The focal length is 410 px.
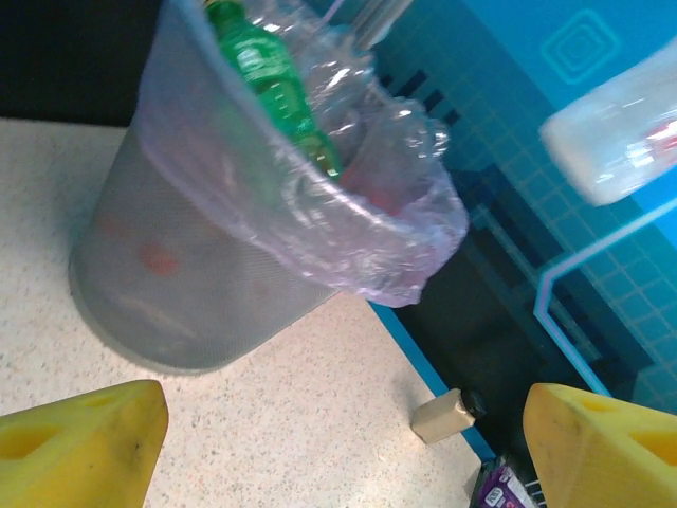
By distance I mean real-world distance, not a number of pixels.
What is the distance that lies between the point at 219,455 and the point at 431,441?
1.110 feet

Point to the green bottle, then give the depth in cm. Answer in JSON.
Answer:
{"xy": [270, 84], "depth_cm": 24.3}

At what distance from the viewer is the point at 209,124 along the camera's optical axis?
217mm

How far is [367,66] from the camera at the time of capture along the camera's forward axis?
1.114 ft

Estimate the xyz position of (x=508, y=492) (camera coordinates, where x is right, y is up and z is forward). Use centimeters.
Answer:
(26.0, -36.6, 62.3)

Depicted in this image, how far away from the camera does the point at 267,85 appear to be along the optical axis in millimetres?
242

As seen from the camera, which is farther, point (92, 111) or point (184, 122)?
point (92, 111)

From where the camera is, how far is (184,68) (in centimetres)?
22.4

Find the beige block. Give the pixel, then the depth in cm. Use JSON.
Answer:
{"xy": [443, 416], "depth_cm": 57.4}

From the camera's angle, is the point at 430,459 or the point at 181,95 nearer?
the point at 181,95

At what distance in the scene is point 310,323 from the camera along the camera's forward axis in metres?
0.585

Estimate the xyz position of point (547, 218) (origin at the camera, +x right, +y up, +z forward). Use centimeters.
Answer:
(31.7, 5.3, 62.1)

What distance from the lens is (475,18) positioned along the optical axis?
615mm

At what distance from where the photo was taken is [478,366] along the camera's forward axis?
28.22 inches

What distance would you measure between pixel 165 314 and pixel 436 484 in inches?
17.91

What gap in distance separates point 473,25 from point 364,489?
0.660m

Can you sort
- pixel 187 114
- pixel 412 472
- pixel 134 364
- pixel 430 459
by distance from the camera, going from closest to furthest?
1. pixel 187 114
2. pixel 134 364
3. pixel 412 472
4. pixel 430 459

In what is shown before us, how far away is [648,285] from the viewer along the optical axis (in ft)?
1.882

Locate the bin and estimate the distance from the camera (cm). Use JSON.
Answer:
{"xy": [189, 264], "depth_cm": 28.9}

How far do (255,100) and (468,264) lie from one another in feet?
1.810
